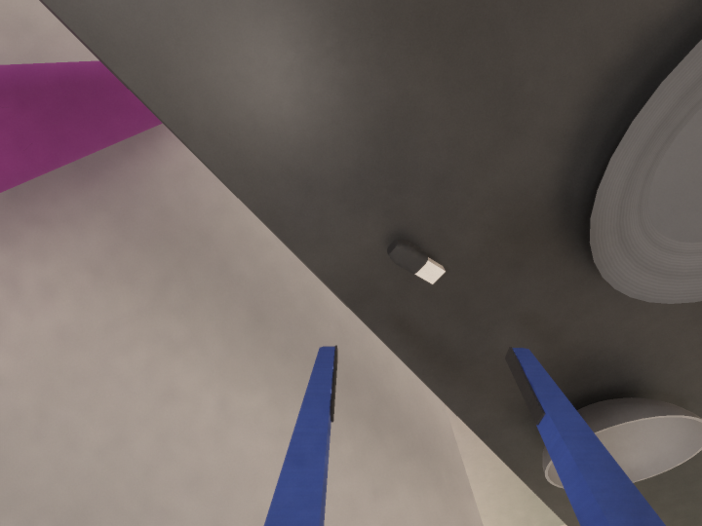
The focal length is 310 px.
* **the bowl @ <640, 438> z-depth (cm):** 34.6
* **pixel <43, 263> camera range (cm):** 31.5
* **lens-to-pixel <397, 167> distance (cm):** 17.4
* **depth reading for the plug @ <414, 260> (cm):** 19.6
